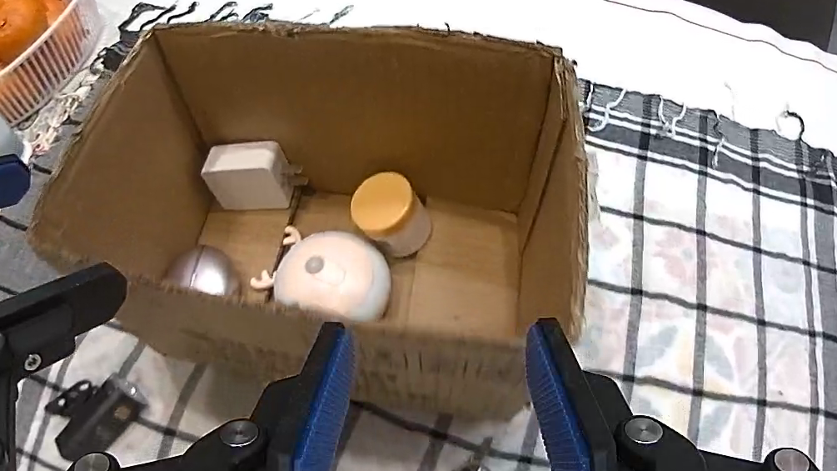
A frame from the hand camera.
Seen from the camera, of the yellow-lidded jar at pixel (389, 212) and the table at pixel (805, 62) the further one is the table.
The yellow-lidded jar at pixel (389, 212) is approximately 5.4 cm in width.
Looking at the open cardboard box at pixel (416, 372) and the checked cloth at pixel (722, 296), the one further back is the checked cloth.
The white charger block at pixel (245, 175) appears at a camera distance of 31.5 cm.
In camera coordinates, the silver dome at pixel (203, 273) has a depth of 28.5 cm.
